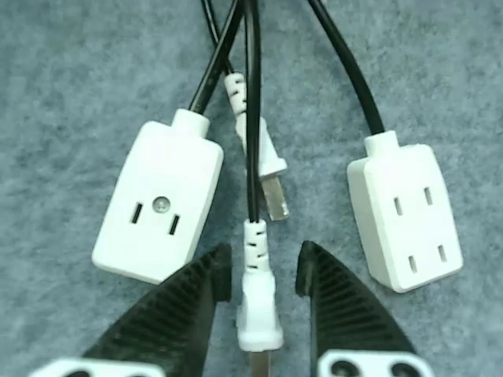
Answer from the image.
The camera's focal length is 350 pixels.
Tip to tip, the slotted socket located at [405, 213] measures about 6cm.
The image puts the round-hole socket located at [158, 204] at a depth of 12cm.
The slotted socket located at [405, 213] lies at roughly 13cm from the camera.
